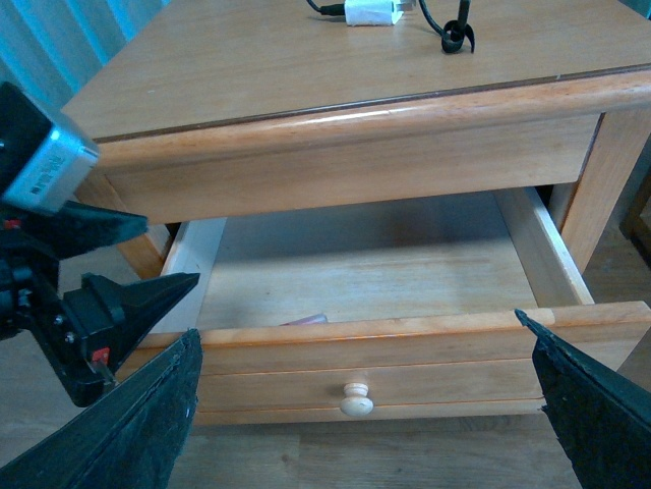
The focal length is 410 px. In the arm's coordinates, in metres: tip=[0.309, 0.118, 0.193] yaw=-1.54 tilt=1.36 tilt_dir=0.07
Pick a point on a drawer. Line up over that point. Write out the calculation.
Drawer: at (419, 280)
Spot straight below the gripper: (376, 419)
Gap right in the image ≈ 0.045 m
Gap up in the image ≈ 0.229 m
Image right, in the arm's axes = (cos(yaw), sin(yaw)) = (cos(-1.54), sin(-1.54)) = (0.031, -1.000)
Image up, in the arm's axes = (-sin(yaw), cos(yaw)) = (1.000, 0.031)
Move = gap right × image right + gap up × image up = 0.045 × (0.031, -1.000) + 0.229 × (1.000, 0.031) = (0.230, -0.038) m
Goal = tip + move = (0.309, 0.118) + (0.230, -0.038) = (0.539, 0.080) m
Distance to move = √(0.230² + (-0.038)²) = 0.233 m
Lined up to begin with (within 0.02 m)? 0.233 ≥ 0.02, so no
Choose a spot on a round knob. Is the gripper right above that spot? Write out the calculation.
Round knob: at (356, 404)
Spot straight below the gripper: (376, 419)
Gap right in the image ≈ -0.023 m
Gap up in the image ≈ 0.082 m
Image right, in the arm's axes = (cos(yaw), sin(yaw)) = (cos(-1.54), sin(-1.54)) = (0.031, -1.000)
Image up, in the arm's axes = (-sin(yaw), cos(yaw)) = (1.000, 0.031)
Move = gap right × image right + gap up × image up = -0.023 × (0.031, -1.000) + 0.082 × (1.000, 0.031) = (0.081, 0.026) m
Goal = tip + move = (0.309, 0.118) + (0.081, 0.026) = (0.390, 0.144) m
Distance to move = √(0.081² + 0.026²) = 0.085 m
Lined up (within 0.02 m)? 0.085 ≥ 0.02, so no
